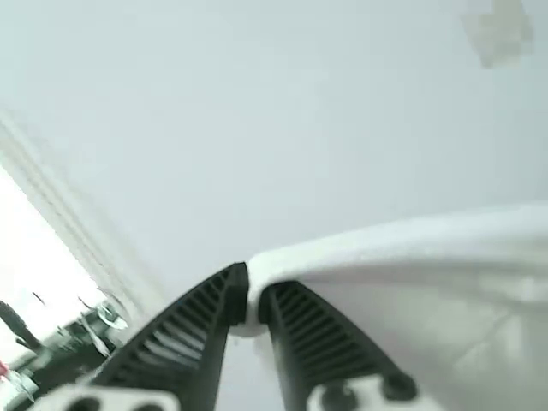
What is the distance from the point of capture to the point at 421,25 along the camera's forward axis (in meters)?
0.461

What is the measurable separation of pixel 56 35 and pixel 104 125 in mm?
125

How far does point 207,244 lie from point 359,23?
0.335 m

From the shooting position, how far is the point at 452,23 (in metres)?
0.457

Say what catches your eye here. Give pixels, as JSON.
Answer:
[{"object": "white shirt", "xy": [402, 257]}]

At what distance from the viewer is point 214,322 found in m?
0.101

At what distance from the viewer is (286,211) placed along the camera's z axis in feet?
1.645

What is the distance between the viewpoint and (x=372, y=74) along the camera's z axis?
472 mm

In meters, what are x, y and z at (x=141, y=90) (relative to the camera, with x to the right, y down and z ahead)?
(-0.167, -0.147, 0.493)

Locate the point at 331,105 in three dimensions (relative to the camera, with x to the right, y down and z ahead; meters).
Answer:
(0.073, -0.125, 0.481)

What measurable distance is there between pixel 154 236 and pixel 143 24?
269 millimetres

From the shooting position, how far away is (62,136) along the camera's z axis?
51.0 cm

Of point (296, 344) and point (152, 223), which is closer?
point (296, 344)

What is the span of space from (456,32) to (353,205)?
0.776ft

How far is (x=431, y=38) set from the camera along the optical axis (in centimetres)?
46.2

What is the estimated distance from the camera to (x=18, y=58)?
49.9 cm
